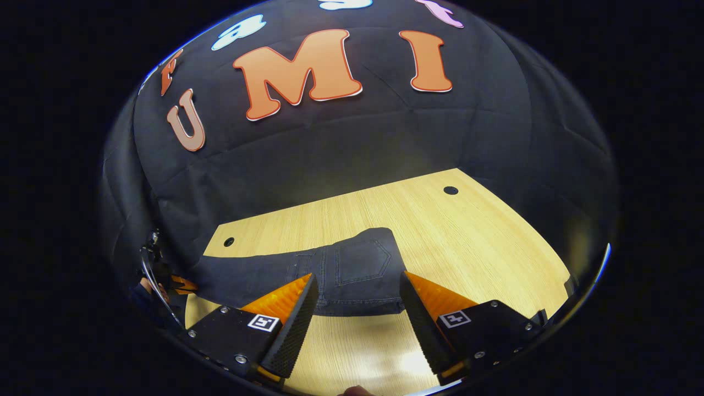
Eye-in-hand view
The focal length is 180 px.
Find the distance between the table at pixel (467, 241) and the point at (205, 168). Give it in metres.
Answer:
Roughly 0.903 metres.
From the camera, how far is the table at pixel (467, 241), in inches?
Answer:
Roughly 14.9 inches.
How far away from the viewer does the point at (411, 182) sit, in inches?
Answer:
Roughly 26.7 inches.
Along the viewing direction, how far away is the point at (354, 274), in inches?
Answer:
Roughly 14.2 inches.
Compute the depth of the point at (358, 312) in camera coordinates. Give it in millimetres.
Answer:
Roughly 294 millimetres.
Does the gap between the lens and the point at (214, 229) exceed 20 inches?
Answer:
Yes.
